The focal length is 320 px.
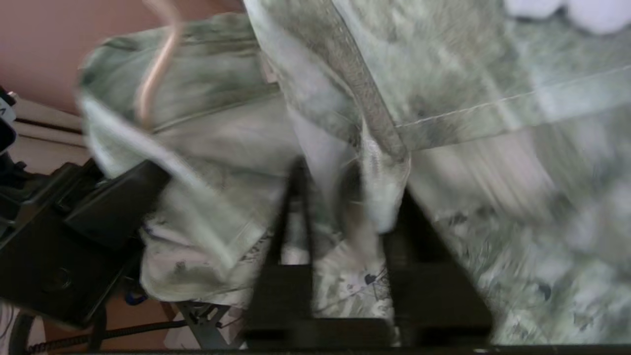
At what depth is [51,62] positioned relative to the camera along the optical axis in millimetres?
1152

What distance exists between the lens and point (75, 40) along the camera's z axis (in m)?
1.175

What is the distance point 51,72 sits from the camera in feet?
3.786

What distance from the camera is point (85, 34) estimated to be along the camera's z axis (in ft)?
3.921

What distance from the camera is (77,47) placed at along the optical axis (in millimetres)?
1195

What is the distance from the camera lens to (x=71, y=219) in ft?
0.541

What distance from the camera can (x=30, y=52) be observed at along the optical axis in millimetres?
1081

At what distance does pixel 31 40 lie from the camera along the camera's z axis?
1.080 metres

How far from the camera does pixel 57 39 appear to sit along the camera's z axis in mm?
1142
